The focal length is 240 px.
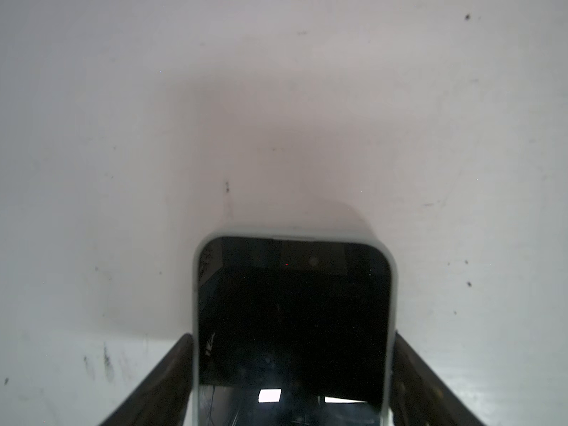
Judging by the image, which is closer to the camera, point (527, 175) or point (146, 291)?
point (527, 175)

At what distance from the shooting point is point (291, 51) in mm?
88

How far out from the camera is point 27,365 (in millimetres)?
112

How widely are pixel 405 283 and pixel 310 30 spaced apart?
0.315ft

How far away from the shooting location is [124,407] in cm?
6.3

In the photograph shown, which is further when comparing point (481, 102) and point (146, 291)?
point (146, 291)

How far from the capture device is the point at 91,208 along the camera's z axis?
102 mm

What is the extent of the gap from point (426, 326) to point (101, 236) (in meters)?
0.137

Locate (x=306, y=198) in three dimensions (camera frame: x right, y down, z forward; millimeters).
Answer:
(9, -5, 93)

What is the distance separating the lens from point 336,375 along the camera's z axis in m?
0.086

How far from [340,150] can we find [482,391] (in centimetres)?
10.4

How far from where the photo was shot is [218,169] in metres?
0.095

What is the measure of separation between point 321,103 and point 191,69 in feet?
0.170

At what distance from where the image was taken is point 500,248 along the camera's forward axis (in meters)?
0.087

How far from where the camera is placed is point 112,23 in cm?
9.3

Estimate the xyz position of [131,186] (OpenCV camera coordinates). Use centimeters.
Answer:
(-6.2, -1.0, 9.9)

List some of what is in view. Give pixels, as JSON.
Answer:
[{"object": "pale phone case", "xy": [293, 313]}]
